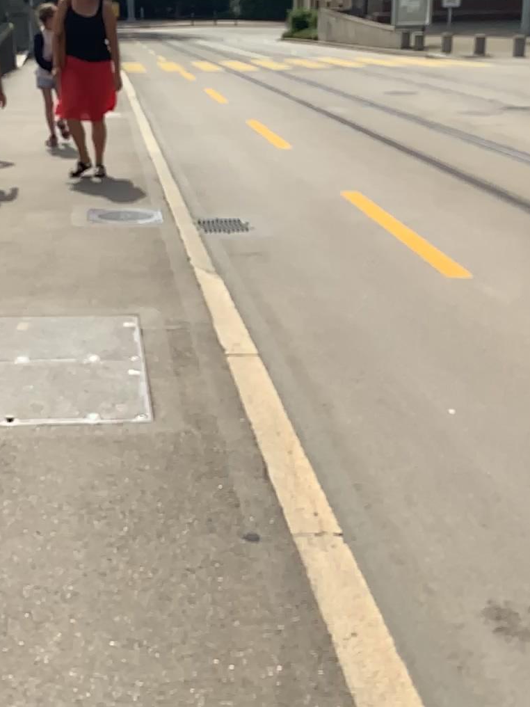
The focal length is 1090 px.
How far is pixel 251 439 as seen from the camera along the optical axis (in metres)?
3.84

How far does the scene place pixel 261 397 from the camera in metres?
4.22

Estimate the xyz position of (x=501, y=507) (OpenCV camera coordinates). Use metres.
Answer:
(0.76, 0.49, 3.52)

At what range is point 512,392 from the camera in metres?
4.43

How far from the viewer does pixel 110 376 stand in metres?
4.42

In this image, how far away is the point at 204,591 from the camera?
285 cm

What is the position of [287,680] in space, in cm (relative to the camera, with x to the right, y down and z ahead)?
(5, 74, 250)

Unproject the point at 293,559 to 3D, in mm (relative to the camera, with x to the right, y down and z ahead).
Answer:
(78, 571, 3048)

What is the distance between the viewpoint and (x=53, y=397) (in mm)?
4193

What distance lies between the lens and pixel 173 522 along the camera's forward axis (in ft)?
10.5

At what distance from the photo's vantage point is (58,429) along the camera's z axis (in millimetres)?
3879

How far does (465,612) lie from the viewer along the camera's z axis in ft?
9.58
